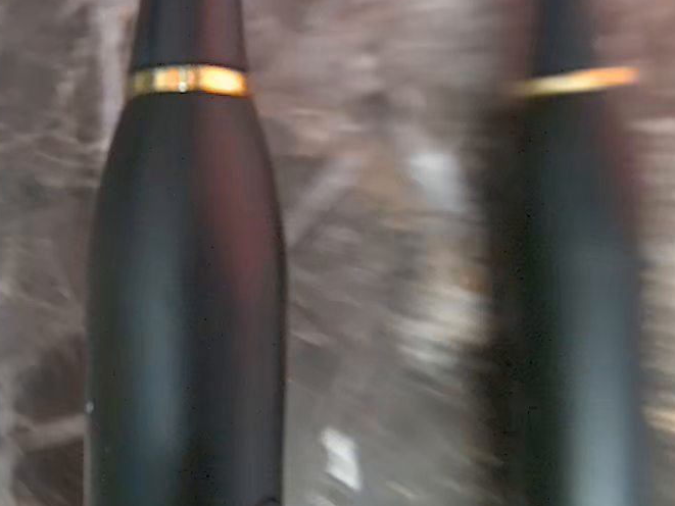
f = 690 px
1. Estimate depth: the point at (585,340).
~11.4 centimeters
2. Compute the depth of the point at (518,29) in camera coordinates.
~12.8 centimeters
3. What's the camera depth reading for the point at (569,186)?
~11.3 centimeters
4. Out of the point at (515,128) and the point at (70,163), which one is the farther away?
The point at (515,128)
